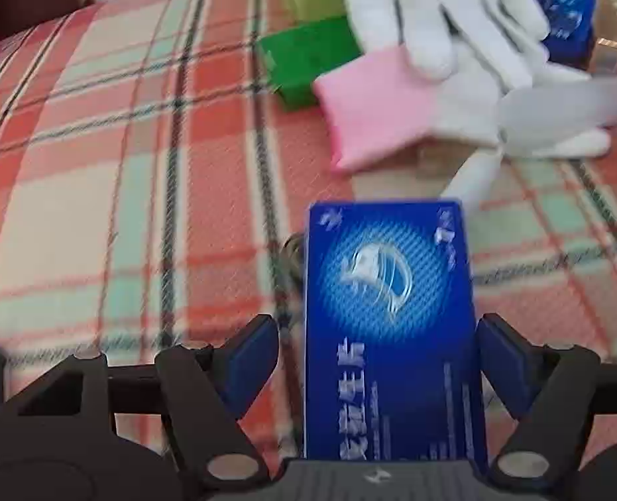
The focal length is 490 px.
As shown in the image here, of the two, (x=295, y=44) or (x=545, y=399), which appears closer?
(x=545, y=399)

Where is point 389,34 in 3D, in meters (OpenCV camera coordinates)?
(0.041, -0.115, 0.242)

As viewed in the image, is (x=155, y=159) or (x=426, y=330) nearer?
(x=426, y=330)

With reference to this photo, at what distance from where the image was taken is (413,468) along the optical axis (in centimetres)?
6.3

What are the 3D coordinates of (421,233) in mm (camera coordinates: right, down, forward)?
(37, -5, 158)

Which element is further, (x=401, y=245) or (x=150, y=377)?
(x=401, y=245)

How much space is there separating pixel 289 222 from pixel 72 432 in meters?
0.165

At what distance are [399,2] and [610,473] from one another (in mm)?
259

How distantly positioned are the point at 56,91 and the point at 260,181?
0.207m

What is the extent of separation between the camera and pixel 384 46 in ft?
0.788

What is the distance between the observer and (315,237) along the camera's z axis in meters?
0.162

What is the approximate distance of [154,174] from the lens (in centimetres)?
25.8

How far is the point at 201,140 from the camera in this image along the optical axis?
0.883 ft

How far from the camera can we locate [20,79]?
0.355 meters

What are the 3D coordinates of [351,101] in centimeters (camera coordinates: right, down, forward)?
(2.0, -7.3, 23.3)

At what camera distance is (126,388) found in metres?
0.090

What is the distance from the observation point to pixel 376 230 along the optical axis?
160mm

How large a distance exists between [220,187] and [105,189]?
0.230ft

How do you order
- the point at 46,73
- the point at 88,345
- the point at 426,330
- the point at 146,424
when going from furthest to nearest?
the point at 46,73
the point at 88,345
the point at 146,424
the point at 426,330

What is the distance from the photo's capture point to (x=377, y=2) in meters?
0.247

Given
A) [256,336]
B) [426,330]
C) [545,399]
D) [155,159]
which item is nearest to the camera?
[545,399]

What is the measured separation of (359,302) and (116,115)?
0.227 metres

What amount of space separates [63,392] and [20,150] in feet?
0.887
